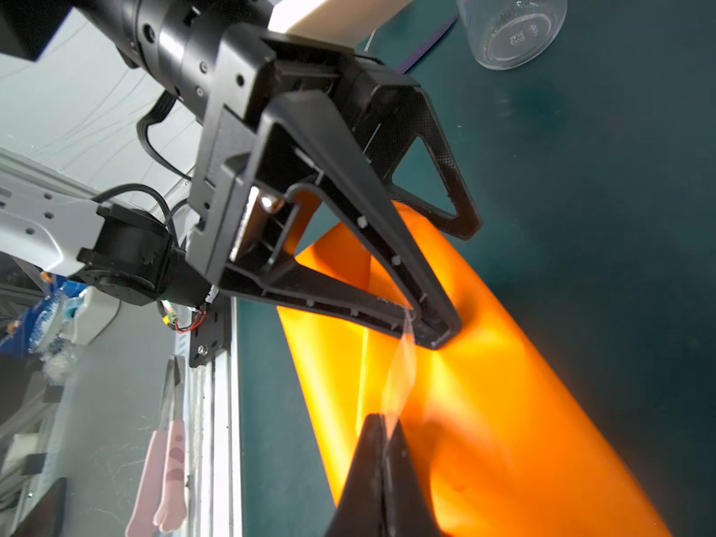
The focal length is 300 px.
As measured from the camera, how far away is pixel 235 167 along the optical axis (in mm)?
93

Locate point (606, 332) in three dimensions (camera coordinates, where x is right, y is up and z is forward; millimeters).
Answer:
(157, -38, 184)

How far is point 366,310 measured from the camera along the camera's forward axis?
11.0 centimetres

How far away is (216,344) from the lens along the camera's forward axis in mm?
382

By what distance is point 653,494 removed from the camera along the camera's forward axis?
152 mm

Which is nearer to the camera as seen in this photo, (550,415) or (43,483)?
(550,415)

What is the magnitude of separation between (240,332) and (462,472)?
13.66 inches

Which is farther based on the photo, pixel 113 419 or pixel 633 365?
pixel 113 419

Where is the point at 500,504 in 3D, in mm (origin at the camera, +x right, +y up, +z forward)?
(39, -60, 81)

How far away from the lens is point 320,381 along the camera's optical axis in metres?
0.12

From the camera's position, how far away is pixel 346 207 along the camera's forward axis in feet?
0.31

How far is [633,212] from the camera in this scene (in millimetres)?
196

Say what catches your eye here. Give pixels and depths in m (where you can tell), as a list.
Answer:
- paper (517, 419): 0.090 m
- clear jar (513, 28)

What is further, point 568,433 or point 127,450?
point 127,450

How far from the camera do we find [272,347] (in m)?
0.34

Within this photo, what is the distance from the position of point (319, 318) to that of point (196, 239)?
0.06 metres

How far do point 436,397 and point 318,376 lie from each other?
0.148 feet

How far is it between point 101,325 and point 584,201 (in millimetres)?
792
